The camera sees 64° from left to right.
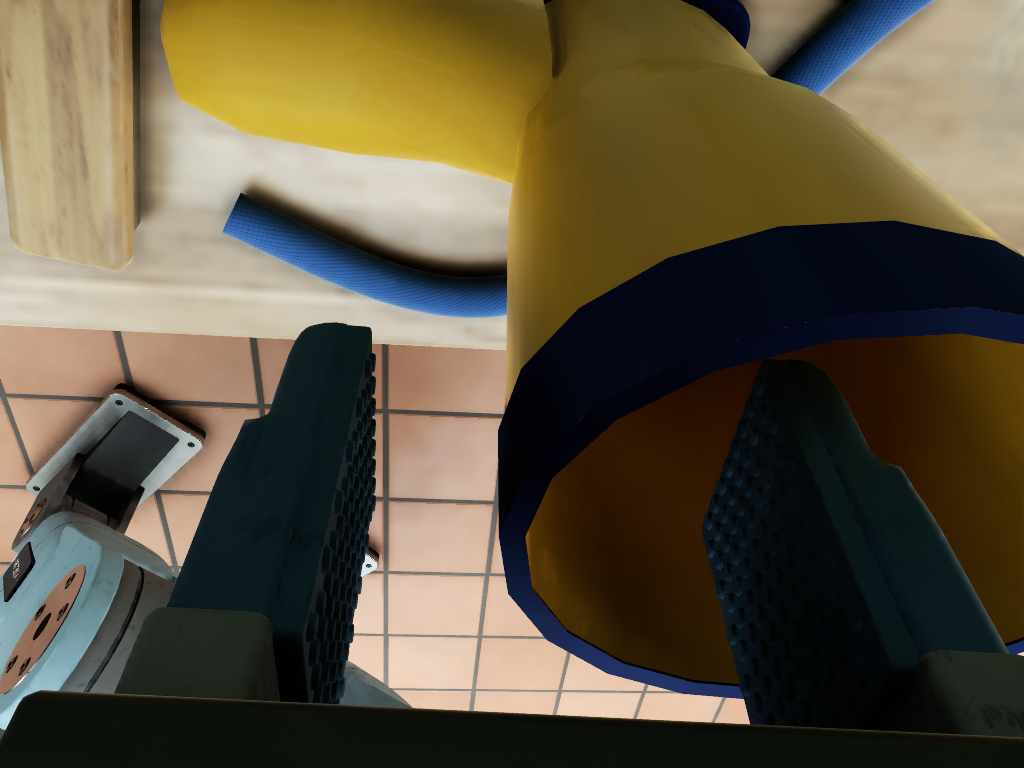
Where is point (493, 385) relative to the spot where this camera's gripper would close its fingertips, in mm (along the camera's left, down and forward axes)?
(29, -7, 876)

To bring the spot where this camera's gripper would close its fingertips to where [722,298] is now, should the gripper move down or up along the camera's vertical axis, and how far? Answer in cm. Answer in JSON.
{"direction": "up", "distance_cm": 1.9}

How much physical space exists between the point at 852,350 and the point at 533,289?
0.095m

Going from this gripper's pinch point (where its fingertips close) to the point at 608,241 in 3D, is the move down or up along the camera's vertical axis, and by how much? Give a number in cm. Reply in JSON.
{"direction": "up", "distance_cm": 3.1}

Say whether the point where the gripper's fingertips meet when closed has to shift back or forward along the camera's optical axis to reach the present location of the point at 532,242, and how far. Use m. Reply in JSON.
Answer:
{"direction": "forward", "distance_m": 0.024}

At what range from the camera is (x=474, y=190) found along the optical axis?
341 millimetres

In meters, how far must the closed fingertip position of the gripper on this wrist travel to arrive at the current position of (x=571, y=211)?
0.042

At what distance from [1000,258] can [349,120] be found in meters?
0.204

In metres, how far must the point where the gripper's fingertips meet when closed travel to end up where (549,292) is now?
0.024

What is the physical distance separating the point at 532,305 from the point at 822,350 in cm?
9.7

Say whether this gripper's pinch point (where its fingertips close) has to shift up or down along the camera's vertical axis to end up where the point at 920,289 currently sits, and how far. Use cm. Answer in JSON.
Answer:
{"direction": "up", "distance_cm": 2.0}

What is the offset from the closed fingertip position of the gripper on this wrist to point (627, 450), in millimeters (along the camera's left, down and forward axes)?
(-19, 6, 50)

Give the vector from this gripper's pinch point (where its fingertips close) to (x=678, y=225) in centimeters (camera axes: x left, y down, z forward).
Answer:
(-1.8, -3.2, -0.8)

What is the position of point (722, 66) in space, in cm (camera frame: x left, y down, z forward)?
(-4.8, -7.3, 18.8)

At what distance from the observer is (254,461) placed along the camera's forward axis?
9.3cm

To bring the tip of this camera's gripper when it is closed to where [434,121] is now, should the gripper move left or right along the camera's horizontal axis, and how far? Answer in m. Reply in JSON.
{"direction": "left", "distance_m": 0.030}

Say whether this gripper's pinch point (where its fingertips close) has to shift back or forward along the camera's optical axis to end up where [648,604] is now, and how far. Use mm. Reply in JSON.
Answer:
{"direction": "forward", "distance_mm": 19}

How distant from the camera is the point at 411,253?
358mm

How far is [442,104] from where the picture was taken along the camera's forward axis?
243 millimetres

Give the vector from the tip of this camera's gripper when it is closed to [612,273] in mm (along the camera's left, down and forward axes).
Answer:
(-8, -25, -8)
